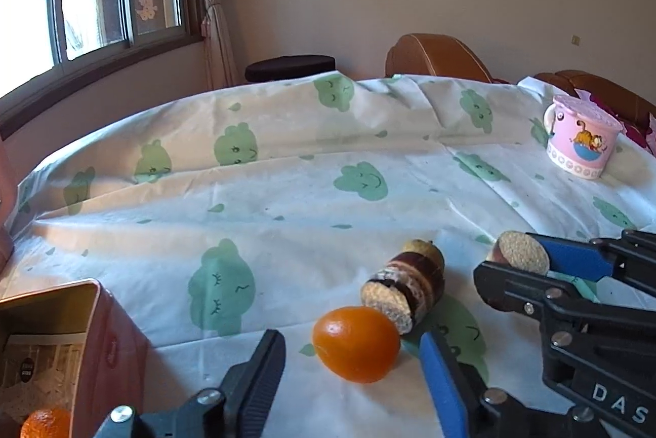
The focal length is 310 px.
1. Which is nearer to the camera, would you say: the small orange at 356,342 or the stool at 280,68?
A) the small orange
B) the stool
A
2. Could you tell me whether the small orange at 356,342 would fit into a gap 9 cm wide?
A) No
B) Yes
B
